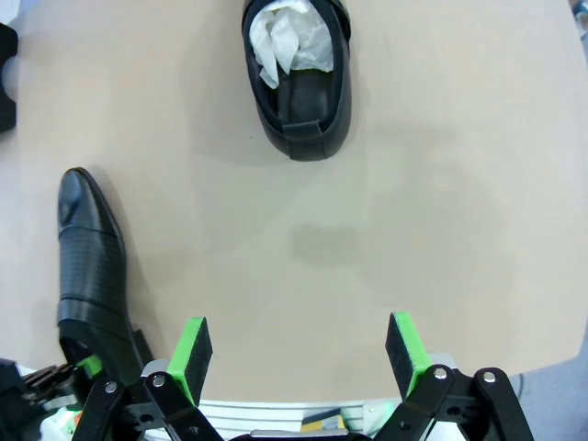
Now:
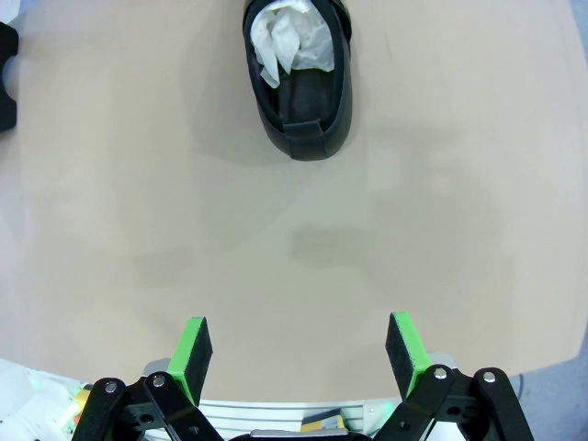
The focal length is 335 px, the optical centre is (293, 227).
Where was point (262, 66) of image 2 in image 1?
[261, 67]
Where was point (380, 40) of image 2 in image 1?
[380, 41]
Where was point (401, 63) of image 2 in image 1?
[400, 64]
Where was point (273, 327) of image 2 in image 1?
[272, 327]
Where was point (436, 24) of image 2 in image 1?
[436, 24]
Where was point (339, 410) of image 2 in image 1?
[339, 410]
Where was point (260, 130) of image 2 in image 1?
[259, 131]
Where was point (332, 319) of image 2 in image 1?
[331, 319]
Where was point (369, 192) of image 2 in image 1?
[369, 192]
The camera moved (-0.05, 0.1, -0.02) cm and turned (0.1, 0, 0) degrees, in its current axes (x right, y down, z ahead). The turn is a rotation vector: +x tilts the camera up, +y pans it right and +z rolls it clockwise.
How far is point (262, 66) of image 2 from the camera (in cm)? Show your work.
In image 1: (261, 67)
Lens distortion: too large to triangulate
Depth ≈ 24.4 cm
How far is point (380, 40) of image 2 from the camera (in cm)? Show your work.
In image 1: (380, 41)
Lens distortion: too large to triangulate
Depth ≈ 27.8 cm
